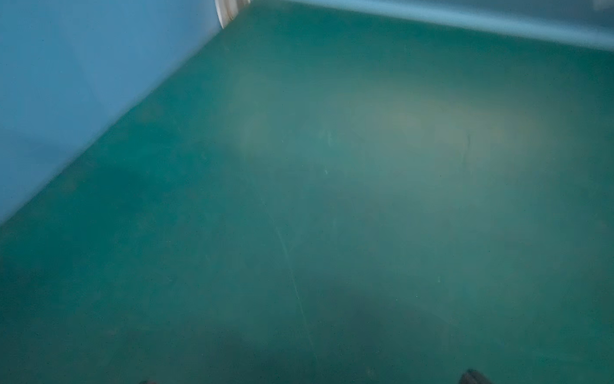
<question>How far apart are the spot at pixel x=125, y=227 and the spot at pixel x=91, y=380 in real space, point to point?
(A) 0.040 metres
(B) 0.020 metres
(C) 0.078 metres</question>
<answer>C</answer>
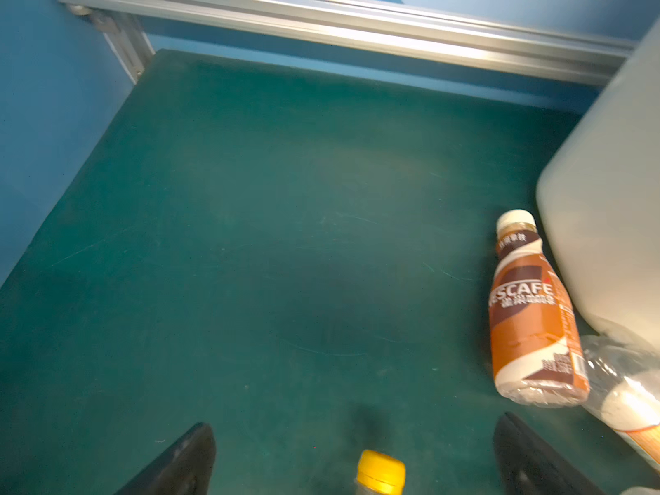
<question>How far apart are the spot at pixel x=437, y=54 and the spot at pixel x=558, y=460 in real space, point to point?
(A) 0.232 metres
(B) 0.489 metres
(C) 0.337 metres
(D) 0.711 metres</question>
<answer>C</answer>
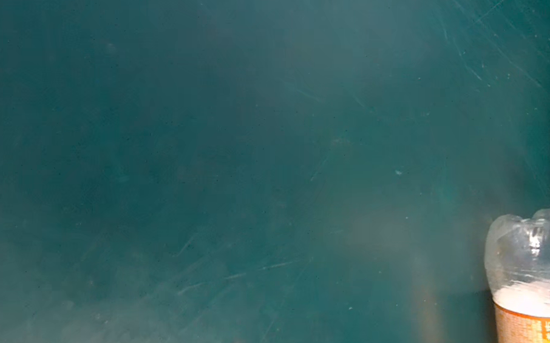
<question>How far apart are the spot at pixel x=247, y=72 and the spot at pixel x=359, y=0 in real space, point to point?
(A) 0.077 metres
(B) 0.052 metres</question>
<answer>A</answer>
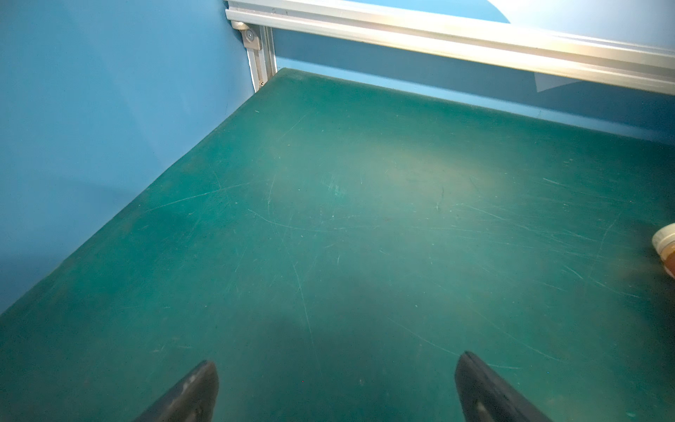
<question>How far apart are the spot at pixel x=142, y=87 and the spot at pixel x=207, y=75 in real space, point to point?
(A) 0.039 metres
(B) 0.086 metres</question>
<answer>B</answer>
